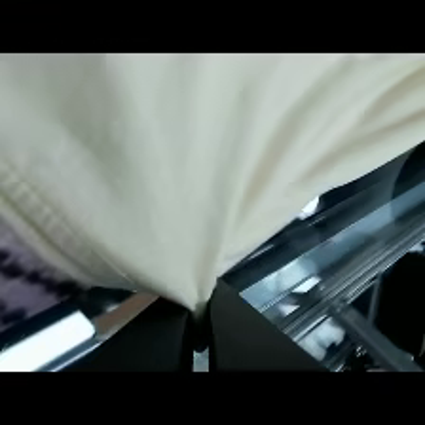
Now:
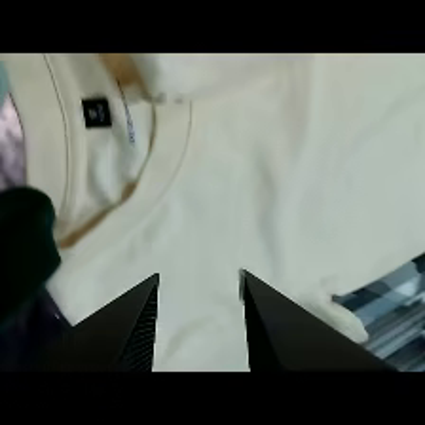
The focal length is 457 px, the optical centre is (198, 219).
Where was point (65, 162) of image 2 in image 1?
out of view
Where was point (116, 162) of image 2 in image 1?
out of view
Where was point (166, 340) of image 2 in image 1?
out of view
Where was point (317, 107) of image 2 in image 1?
out of view
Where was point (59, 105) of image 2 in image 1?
out of view
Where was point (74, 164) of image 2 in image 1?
out of view
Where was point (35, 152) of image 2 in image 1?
out of view
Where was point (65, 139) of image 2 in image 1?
out of view
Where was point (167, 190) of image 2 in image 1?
out of view
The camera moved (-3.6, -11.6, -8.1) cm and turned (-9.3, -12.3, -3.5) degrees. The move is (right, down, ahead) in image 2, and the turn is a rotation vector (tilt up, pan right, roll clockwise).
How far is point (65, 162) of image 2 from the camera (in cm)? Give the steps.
Match in image 1: out of view, so can't triangulate
Estimated depth ≈ 26.0 cm
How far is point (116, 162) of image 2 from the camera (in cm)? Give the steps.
Match in image 1: out of view, so can't triangulate
Estimated depth ≈ 27.7 cm
